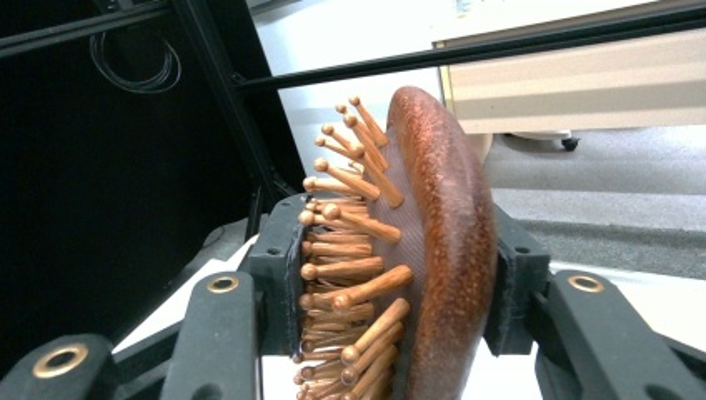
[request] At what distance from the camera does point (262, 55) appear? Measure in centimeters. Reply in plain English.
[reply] It's roughly 125.1 centimetres from the lens.
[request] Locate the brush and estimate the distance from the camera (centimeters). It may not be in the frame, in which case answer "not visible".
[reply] (437, 250), 6.7 centimetres
